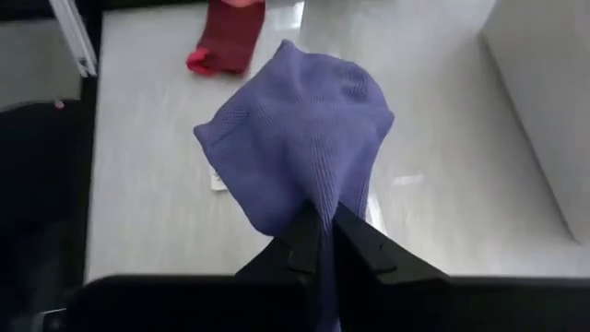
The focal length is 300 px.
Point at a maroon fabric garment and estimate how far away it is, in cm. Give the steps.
Pixel: (222, 54)
Edge pixels: (205, 29), (254, 45)
Span in pixels = √((254 − 205)² + (45 − 29)²) = 52 px
Real span ≈ 7.4 cm
Distance = focal length × real span / span in pixels = 300 × 7.4 / 52 = 42.7 cm
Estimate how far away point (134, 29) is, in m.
0.427
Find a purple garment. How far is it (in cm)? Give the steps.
Pixel: (291, 137)
Edge pixels: (251, 222), (386, 133)
Span in pixels = √((386 − 251)² + (222 − 133)²) = 162 px
Real span ≈ 6.9 cm
Distance = focal length × real span / span in pixels = 300 × 6.9 / 162 = 12.8 cm
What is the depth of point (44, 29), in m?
0.428
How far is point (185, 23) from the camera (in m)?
0.431
